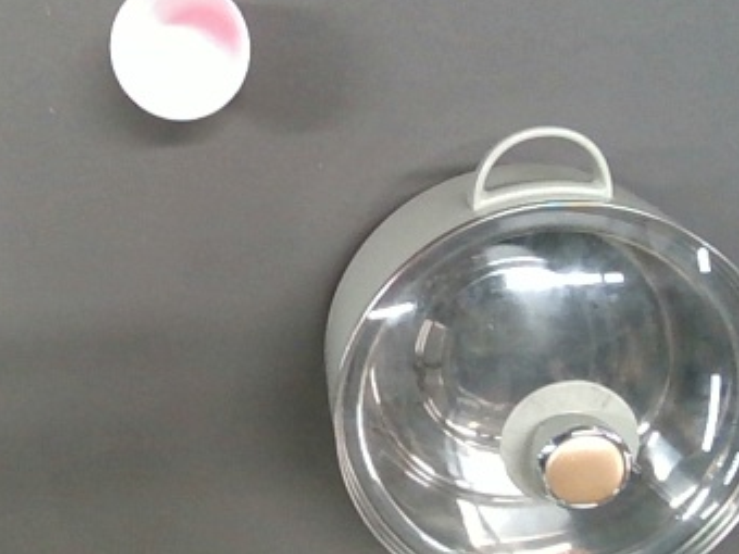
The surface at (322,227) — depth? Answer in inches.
Approximately 22.3 in.
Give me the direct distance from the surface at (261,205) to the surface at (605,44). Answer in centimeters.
Approximately 23.9 cm.
